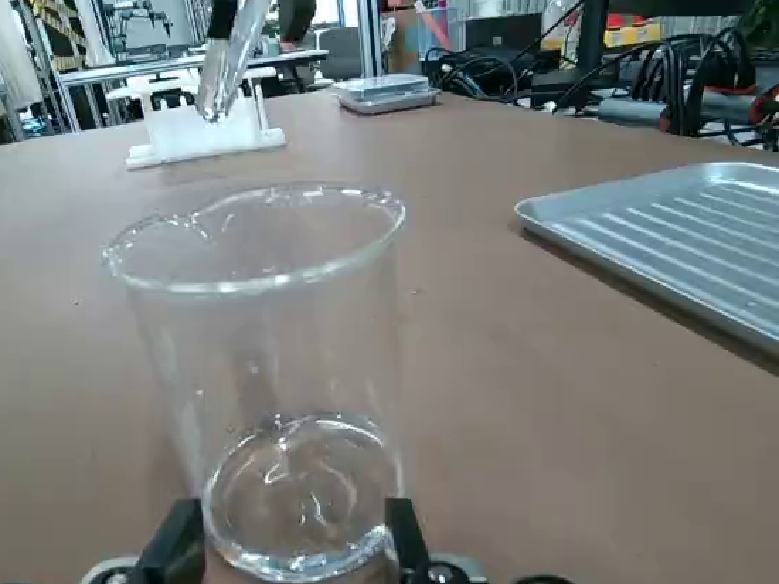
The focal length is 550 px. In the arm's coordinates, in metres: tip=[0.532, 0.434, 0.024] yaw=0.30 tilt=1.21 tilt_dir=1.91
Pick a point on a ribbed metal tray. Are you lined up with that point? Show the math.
Ribbed metal tray: at (689, 233)
Going straight down, the gripper lands at: (303, 546)
Error right in the image ≈ 0.232 m
Error up in the image ≈ 0.210 m
Image right, in the arm's axes = (cos(yaw), sin(yaw)) = (cos(0.30), sin(0.30)) = (0.955, 0.296)
Image up, in the arm's axes = (-sin(yaw), cos(yaw)) = (-0.296, 0.955)
Move = error right × image right + error up × image up = 0.232 × (0.955, 0.296) + 0.210 × (-0.296, 0.955) = (0.159, 0.269) m
New position = tip + move = (0.532, 0.434) + (0.159, 0.269) = (0.691, 0.703) m
Distance to move = √(0.159² + 0.269²) = 0.312 m
Lined up (within 0.02 m)? 0.312 ≥ 0.02, so no
